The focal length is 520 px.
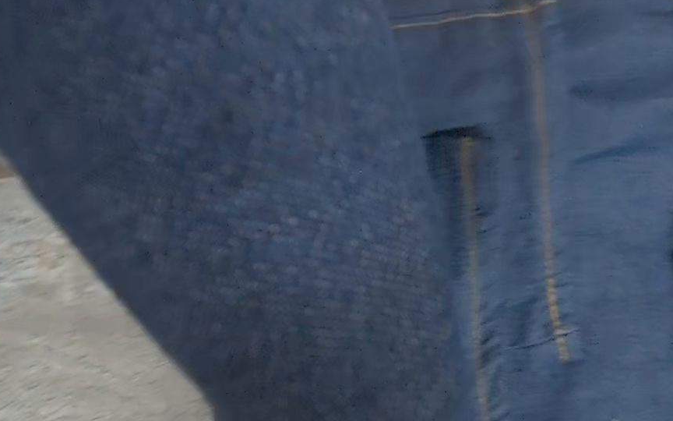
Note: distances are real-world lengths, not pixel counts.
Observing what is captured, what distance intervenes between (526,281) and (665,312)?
0.08m

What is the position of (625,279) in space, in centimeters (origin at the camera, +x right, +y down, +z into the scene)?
(13.8, 3.0, 22.7)

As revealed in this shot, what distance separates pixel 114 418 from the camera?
9.51 inches

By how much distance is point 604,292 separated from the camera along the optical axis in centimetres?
22.6

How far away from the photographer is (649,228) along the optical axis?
225 millimetres

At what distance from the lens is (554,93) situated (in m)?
0.22

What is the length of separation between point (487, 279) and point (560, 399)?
6.7 centimetres

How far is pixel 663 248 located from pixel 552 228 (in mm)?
61

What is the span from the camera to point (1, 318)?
0.809ft

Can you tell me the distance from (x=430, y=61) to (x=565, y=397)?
0.15m

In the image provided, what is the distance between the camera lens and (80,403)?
0.24m

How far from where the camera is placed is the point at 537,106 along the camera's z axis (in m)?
0.22

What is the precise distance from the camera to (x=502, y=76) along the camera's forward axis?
22.1 cm

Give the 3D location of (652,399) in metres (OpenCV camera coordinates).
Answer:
(0.153, 0.086, 0.222)

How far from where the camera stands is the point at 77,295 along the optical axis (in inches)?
9.72

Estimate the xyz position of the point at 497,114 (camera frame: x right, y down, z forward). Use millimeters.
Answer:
(69, -38, 220)
